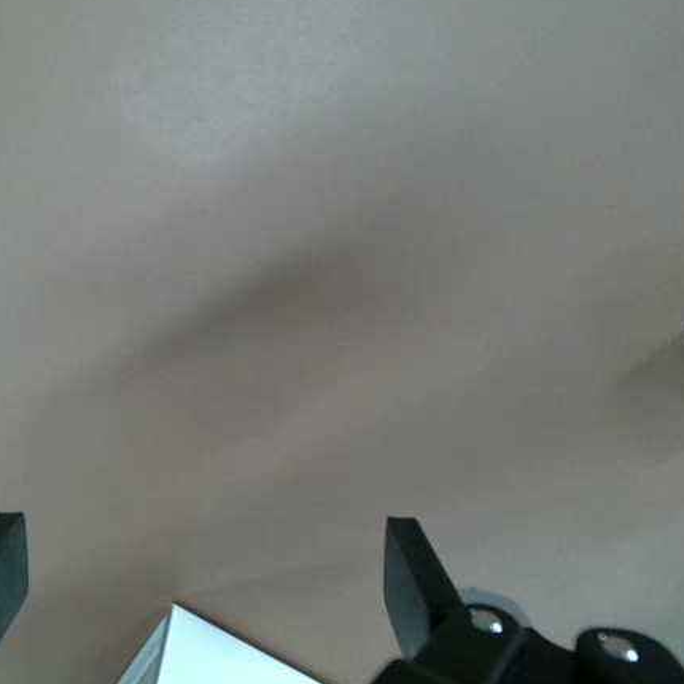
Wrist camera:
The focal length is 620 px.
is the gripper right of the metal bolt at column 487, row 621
no
